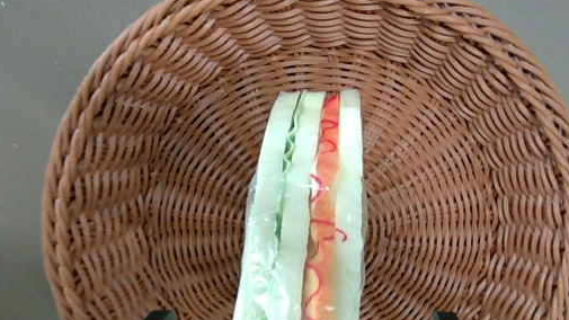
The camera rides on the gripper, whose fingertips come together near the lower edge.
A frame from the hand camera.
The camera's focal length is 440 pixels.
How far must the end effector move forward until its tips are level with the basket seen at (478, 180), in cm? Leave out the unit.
11.1

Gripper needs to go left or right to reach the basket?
right

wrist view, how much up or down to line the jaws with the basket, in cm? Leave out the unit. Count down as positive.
-3.3

